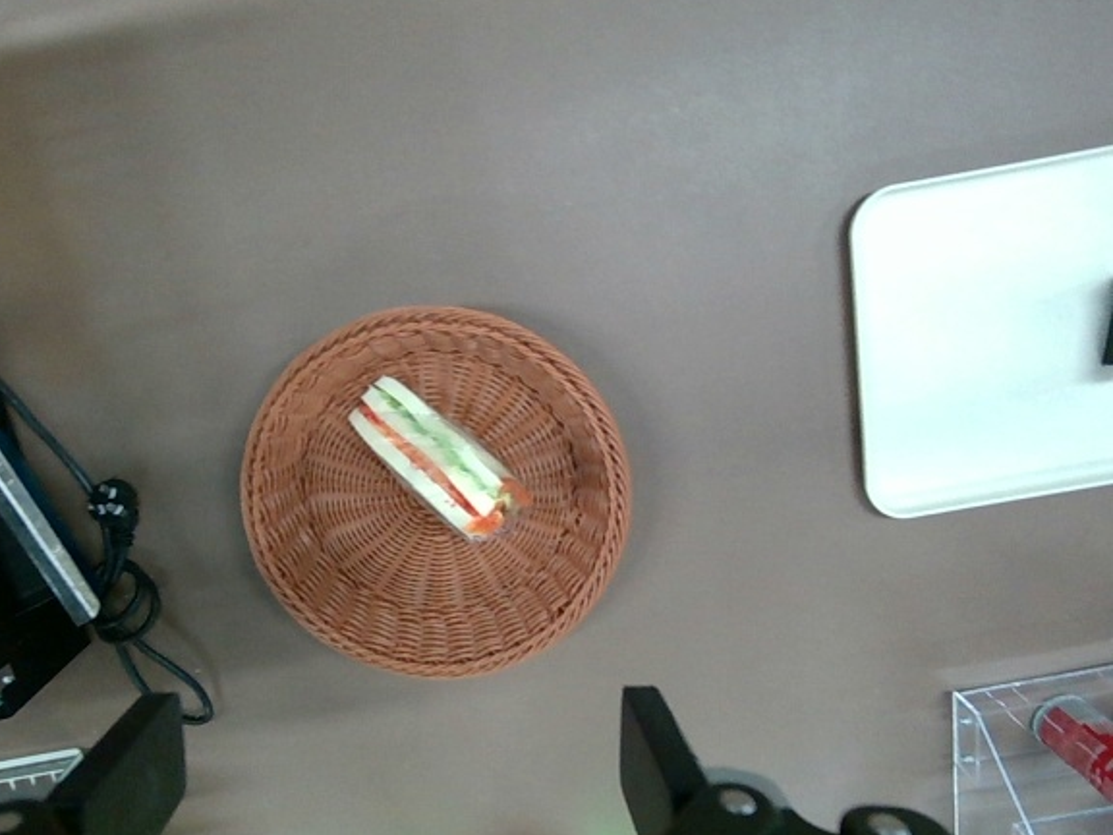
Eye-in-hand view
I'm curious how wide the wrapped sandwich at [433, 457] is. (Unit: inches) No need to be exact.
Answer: 2
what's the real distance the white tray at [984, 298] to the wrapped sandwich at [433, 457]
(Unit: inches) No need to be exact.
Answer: 18
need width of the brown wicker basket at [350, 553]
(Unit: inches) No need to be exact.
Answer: 11
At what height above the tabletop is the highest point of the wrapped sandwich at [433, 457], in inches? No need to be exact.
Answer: 5
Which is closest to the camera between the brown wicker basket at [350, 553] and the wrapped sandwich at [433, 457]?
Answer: wrapped sandwich
